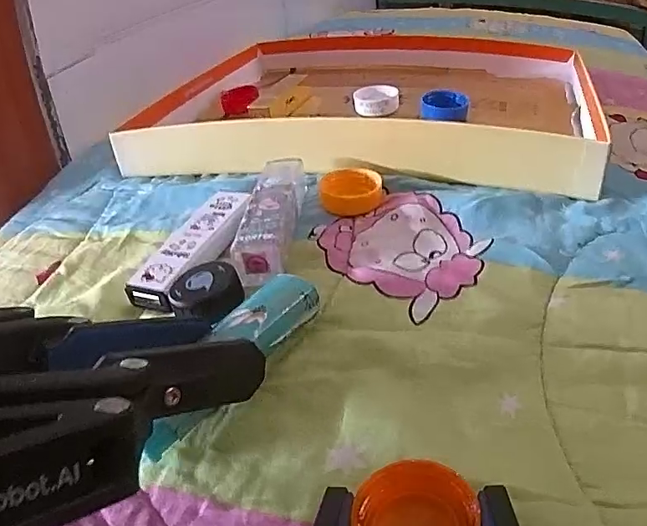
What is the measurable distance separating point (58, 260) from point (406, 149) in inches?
7.78

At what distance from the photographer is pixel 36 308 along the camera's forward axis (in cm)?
22.9

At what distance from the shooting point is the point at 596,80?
0.42 meters

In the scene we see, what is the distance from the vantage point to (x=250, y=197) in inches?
10.15

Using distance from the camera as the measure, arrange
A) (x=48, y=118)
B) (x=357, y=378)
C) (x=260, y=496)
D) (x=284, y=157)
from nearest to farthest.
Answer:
(x=260, y=496)
(x=357, y=378)
(x=284, y=157)
(x=48, y=118)

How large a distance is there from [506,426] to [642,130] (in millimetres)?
292

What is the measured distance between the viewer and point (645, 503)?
10.9cm

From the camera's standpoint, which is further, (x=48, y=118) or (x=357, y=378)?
(x=48, y=118)

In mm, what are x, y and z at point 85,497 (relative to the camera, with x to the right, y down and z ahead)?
(-46, 40, 80)

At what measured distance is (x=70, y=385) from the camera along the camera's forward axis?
100 millimetres

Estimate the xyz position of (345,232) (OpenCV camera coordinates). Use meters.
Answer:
(0.010, -0.014, 0.235)

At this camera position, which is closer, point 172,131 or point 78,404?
point 78,404

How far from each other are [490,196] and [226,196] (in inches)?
5.14

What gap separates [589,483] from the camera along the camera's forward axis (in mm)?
118

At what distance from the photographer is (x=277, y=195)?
0.771ft

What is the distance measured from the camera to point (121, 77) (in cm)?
43.3

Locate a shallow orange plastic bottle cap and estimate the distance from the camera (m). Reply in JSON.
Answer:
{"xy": [415, 521], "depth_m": 0.105}

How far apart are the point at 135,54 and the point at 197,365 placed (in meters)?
0.42
